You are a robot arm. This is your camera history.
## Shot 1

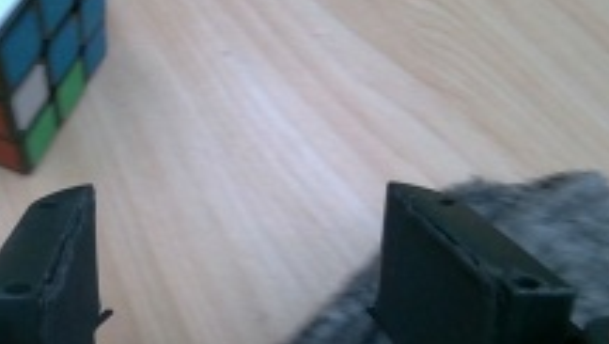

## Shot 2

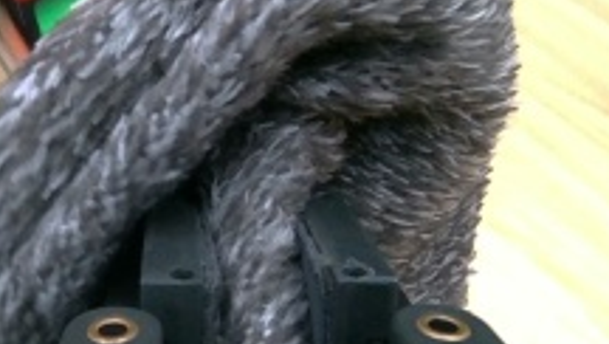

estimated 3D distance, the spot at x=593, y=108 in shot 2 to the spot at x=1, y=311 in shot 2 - 292 mm
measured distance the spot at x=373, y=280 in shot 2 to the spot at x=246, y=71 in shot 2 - 29 mm
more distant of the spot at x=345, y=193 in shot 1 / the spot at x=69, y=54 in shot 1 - the spot at x=345, y=193 in shot 1
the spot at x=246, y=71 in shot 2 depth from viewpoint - 76 mm
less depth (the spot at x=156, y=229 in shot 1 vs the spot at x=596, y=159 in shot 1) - the spot at x=156, y=229 in shot 1
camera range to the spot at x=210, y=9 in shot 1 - 222 mm
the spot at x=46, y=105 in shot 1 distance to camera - 164 mm
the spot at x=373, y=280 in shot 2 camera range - 73 mm
